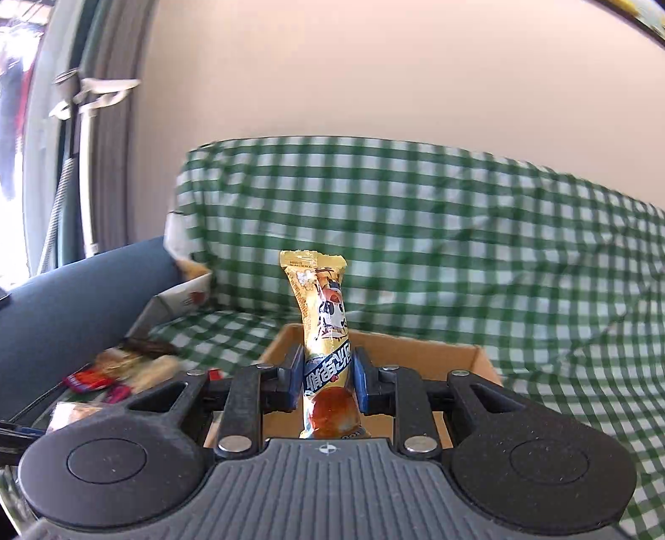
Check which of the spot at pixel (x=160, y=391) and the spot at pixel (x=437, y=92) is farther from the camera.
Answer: The spot at pixel (x=437, y=92).
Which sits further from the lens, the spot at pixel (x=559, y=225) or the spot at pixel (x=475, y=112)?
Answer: The spot at pixel (x=475, y=112).
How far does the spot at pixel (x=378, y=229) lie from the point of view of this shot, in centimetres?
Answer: ~65.4 centimetres.
